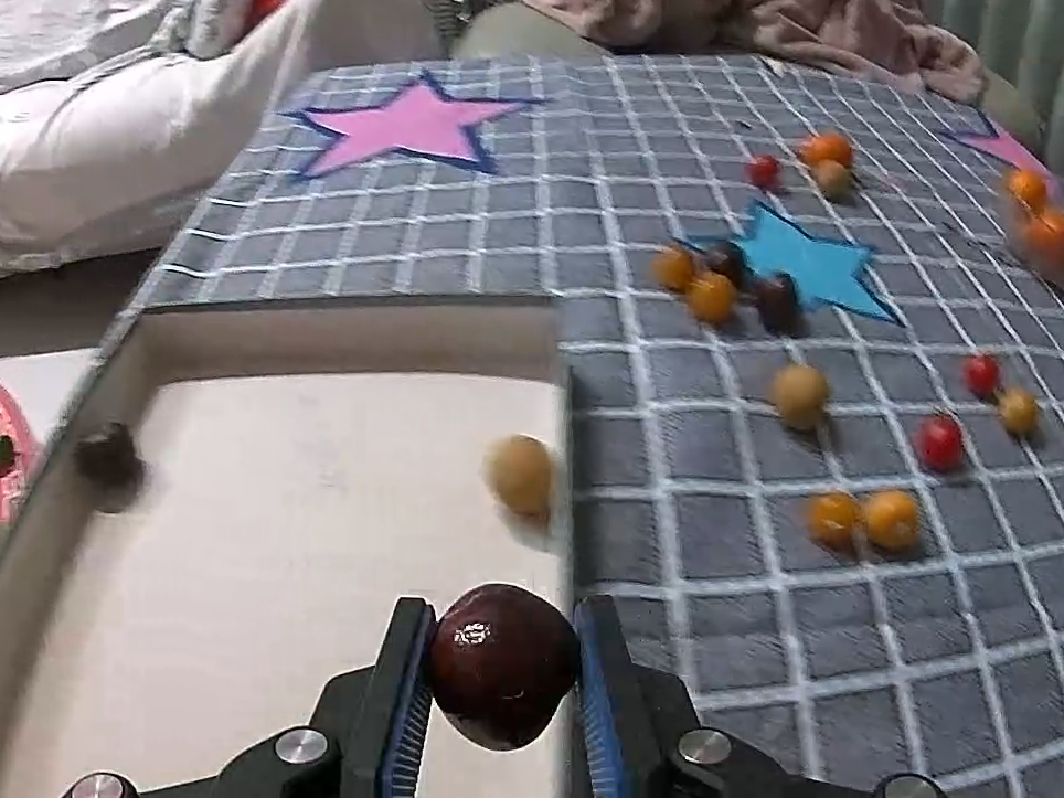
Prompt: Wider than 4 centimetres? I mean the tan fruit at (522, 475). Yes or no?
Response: No

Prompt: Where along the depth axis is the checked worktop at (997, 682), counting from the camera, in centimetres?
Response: 19.0 centimetres

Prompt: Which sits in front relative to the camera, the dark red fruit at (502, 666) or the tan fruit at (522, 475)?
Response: The dark red fruit

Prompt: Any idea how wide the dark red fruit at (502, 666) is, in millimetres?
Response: 24 millimetres

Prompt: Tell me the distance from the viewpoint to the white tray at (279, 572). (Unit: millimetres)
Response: 234 millimetres

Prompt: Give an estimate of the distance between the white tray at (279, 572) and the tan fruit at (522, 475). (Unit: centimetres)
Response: 9.5 centimetres

